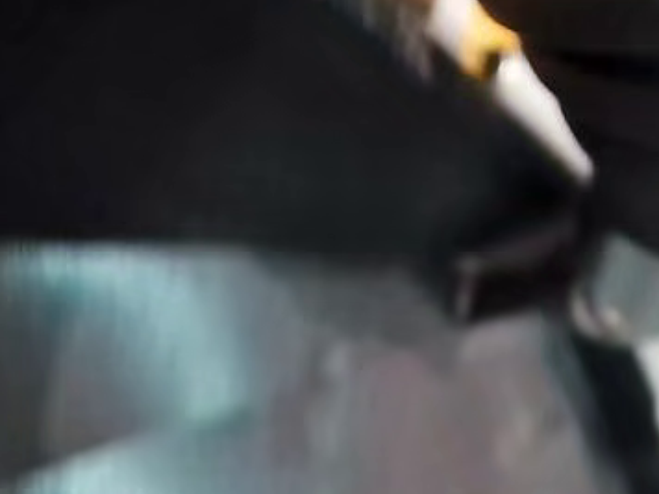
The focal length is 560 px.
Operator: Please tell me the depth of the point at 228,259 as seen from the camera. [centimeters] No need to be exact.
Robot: Roughly 12 cm.
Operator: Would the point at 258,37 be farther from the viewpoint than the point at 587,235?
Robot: No.
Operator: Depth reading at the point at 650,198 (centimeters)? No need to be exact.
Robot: Roughly 9 cm.
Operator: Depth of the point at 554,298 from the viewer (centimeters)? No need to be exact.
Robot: Roughly 15 cm.
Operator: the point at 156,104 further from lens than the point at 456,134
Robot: No.
